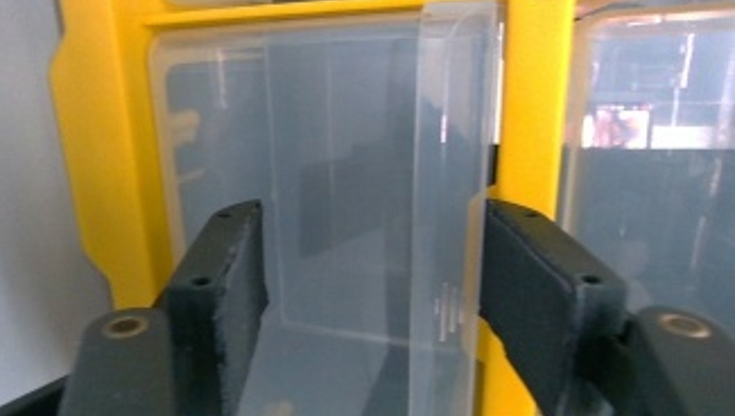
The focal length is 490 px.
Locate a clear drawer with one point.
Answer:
[351, 231]

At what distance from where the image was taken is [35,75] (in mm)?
111

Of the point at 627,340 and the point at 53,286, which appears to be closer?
the point at 627,340

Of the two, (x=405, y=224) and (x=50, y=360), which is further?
(x=50, y=360)

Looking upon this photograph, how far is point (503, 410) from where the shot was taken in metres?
0.116

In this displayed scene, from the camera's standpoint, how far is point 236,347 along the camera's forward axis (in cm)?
7.5

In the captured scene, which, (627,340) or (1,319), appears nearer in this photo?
(627,340)

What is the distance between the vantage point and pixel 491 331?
0.097 metres

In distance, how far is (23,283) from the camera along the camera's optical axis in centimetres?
11.2

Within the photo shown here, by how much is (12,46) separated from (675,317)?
5.42 inches

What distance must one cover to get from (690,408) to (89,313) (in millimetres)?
136

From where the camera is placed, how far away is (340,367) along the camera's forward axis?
116 millimetres

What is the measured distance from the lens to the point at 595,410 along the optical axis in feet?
0.242

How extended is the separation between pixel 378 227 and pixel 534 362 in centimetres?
3.8

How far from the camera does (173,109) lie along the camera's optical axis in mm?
118

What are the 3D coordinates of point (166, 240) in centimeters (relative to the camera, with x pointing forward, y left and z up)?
(12.5, 5.3, -0.9)

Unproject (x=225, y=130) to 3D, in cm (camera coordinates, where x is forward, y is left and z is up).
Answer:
(11.8, 3.5, 1.9)

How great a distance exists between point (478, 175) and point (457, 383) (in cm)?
3.9
